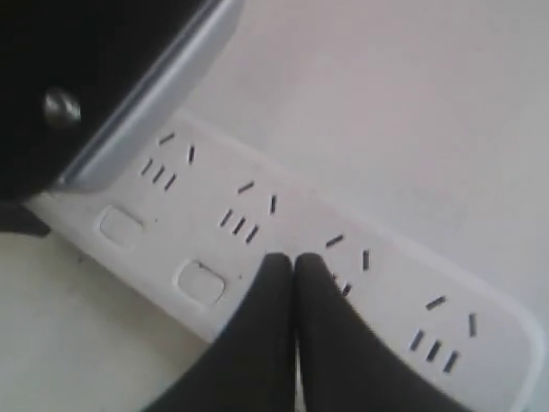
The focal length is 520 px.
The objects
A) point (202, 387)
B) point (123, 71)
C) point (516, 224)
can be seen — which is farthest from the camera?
point (516, 224)

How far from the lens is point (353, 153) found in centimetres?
24.4

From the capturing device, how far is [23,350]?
0.23 meters

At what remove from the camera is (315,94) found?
0.850 feet

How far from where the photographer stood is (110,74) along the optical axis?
103mm

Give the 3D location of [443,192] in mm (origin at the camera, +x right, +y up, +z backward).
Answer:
(75, 6, -231)

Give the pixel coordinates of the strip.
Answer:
(263, 198)

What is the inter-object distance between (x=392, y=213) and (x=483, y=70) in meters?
0.09

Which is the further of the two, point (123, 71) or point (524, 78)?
point (524, 78)

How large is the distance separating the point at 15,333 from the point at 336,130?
173 millimetres

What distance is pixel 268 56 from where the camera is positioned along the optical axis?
0.890 feet

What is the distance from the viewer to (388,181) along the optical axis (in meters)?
0.24

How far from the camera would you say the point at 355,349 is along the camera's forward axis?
86 mm

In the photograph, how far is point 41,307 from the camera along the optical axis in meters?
0.24

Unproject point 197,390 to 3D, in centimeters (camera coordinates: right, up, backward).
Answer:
(-1.1, -2.6, -7.5)

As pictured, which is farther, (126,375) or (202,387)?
(126,375)

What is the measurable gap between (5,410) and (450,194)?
0.21m

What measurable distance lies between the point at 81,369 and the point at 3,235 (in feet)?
0.26
